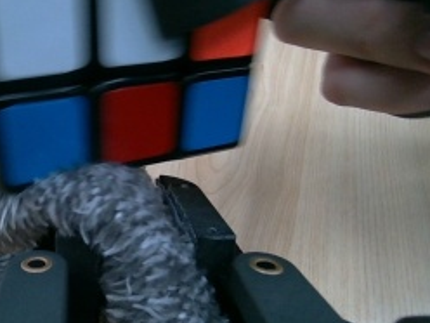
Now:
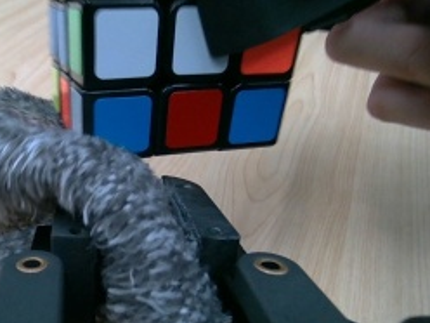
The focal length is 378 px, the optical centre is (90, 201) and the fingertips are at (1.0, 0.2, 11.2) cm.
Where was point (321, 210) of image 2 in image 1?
[271, 199]
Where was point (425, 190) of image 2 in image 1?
[369, 173]
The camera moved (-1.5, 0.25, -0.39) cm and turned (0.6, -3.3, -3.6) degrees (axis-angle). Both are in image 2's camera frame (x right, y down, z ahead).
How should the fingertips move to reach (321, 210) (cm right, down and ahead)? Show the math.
Match in image 1: (271, 199)
Lens distortion: small
Without the rotation = (271, 199) rotated by (-0.6, 3.3, 3.6) degrees = (298, 215)
Parallax in x = 298 − 321 = -23 px
Pixels from centre = 298 − 90 = 208 px
Depth = (focal length × move right − pixels from centre × move ahead) ÷ parallax = (378 × (-1.5) − 208 × (-0.39)) ÷ (-23) = (-567 − (-81.12)) ÷ (-23) = -485.88 ÷ (-23) = 21.1 cm
Right of the camera ≈ 13.1 cm
Down from the camera ≈ 0.5 cm
From the fingertips = (right, down, depth) − fingertips = (13.1, 0.5, 21.1) − (1.0, 0.2, 11.2) = (12.1, 0.3, 9.9) cm
Between the fingers? no
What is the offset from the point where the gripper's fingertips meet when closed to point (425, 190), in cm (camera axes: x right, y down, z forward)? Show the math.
Match in image 1: (369, 173)
Lens distortion: small
Without the rotation = (369, 173) rotated by (-0.6, 3.3, 3.6) degrees = (405, 195)
Parallax in x = 405 − 425 = -20 px
Pixels from centre = 405 − 90 = 315 px
Depth = (focal length × move right − pixels from centre × move ahead) ÷ parallax = (378 × (-1.5) − 315 × (-0.39)) ÷ (-20) = (-567 − (-122.85)) ÷ (-20) = -444.15 ÷ (-20) = 22.2 cm
Right of the camera ≈ 20.0 cm
Down from the camera ≈ -0.7 cm
From the fingertips = (right, down, depth) − fingertips = (20.0, -0.7, 22.2) − (1.0, 0.2, 11.2) = (19.0, -0.9, 11.0) cm
Between the fingers? no
